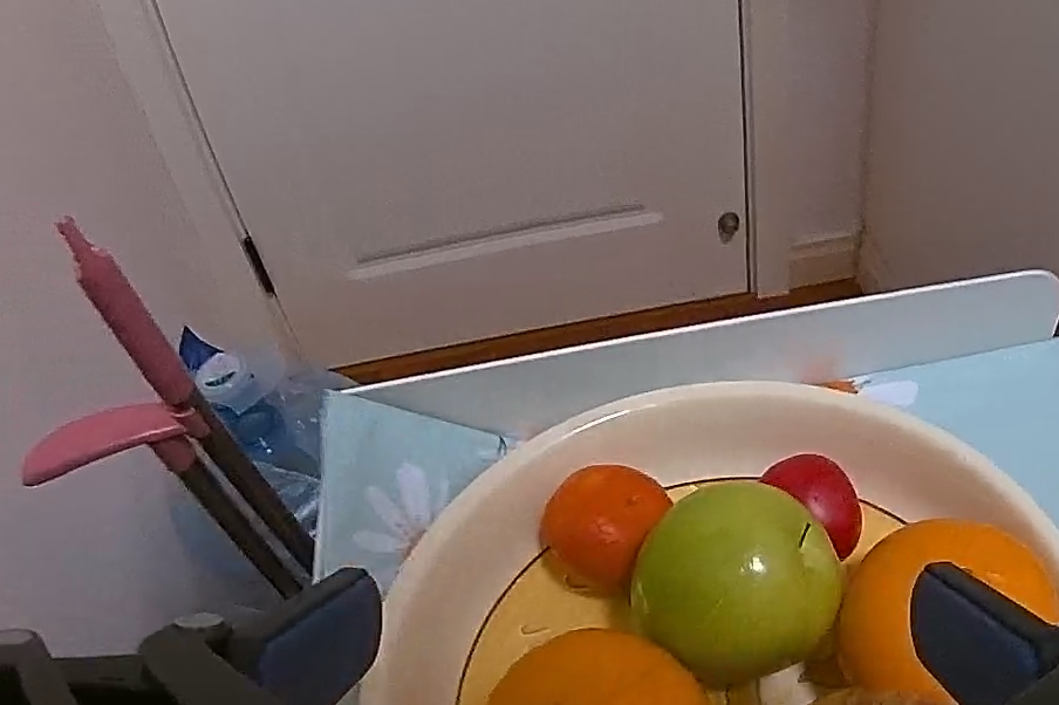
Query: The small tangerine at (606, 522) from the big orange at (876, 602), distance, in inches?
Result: 3.2 inches
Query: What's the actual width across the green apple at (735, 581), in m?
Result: 0.052 meters
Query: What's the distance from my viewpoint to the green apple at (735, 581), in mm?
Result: 211 millimeters
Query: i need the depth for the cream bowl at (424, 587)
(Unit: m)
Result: 0.242 meters
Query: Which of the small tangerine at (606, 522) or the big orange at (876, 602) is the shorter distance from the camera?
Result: the big orange
